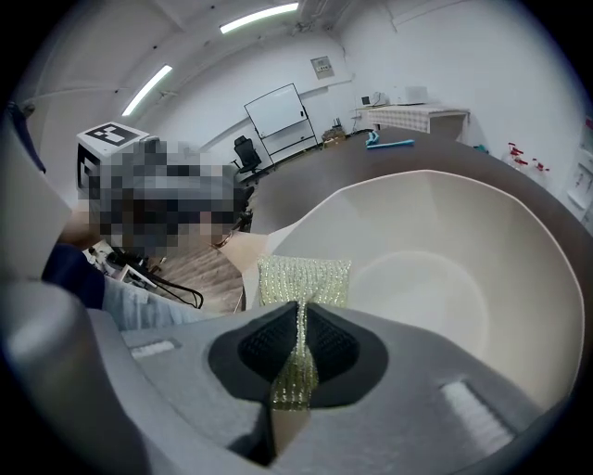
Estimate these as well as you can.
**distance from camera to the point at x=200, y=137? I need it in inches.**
~110.9 inches.

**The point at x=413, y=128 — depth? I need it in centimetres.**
~105.4 centimetres.

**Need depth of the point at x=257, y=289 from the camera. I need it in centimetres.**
~11.5 centimetres.

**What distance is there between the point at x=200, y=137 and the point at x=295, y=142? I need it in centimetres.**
~251.8 centimetres.

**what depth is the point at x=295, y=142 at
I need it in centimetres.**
~329.4 centimetres.

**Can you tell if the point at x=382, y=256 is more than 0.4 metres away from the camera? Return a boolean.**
False

